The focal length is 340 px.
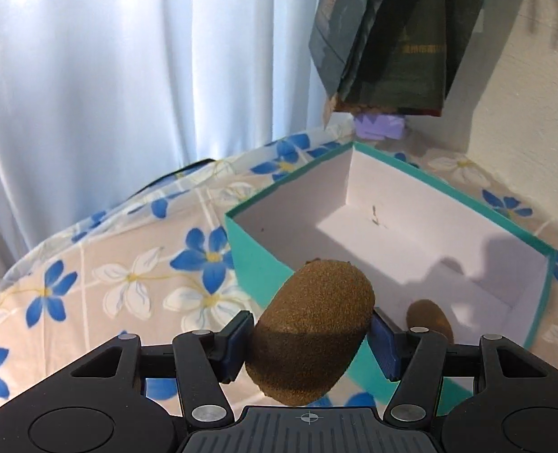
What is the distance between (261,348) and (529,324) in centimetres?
25.1

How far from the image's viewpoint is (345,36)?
36.8cm

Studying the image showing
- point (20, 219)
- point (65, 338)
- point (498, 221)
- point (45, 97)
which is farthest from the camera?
point (20, 219)

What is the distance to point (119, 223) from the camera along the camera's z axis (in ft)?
1.568

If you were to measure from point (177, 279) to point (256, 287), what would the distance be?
11.3cm

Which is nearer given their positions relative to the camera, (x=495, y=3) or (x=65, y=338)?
(x=65, y=338)

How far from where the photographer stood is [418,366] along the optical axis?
0.248 feet

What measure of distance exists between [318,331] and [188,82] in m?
0.508

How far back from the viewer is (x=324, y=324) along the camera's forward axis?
117 millimetres

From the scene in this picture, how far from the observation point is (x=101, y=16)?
0.355 m

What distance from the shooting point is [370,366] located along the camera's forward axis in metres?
0.263

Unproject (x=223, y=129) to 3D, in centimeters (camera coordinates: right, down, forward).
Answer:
(-10.3, -17.7, 59.4)

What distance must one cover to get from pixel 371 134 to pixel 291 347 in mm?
466

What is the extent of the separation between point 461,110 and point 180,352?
640 mm

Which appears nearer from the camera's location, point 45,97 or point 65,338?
point 65,338

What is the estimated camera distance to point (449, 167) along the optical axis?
560mm

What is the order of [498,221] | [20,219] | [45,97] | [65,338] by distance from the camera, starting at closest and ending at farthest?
[498,221], [65,338], [45,97], [20,219]

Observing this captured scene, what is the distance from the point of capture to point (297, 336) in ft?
0.382

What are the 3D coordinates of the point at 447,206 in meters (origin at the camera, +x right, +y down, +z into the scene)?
(0.197, -0.024, 0.361)

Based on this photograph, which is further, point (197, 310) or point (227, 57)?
point (227, 57)

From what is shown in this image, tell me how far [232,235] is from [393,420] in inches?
11.14

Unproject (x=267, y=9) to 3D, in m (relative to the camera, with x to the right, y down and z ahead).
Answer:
(-0.026, -0.355, 0.472)

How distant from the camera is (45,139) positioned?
0.403 metres
